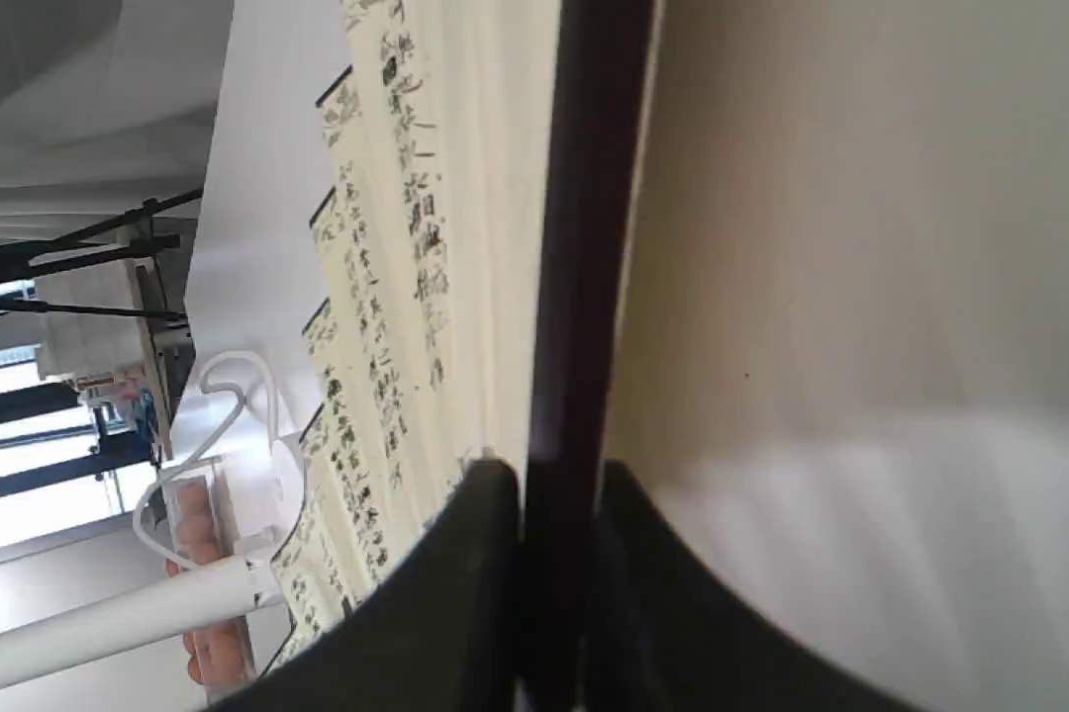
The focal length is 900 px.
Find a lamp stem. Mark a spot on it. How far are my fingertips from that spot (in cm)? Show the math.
Where the fingertips would meet: pixel (546, 527), depth: about 12.1 cm
Lamp stem: pixel (80, 623), depth: about 44.9 cm
Ahead = object depth - fingertip depth = 44.9 - 12.1 = 32.8 cm
Right of the fingertips: about -23.0 cm
Down from the fingertips: about 12.7 cm
Straight-line distance = sqrt(ahead^2 + right^2 + down^2) = sqrt(32.8^2 + (-23.0)^2 + 12.7^2) = 42.0 cm
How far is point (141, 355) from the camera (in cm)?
265.0
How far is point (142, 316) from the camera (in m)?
2.51
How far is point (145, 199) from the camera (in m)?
2.68
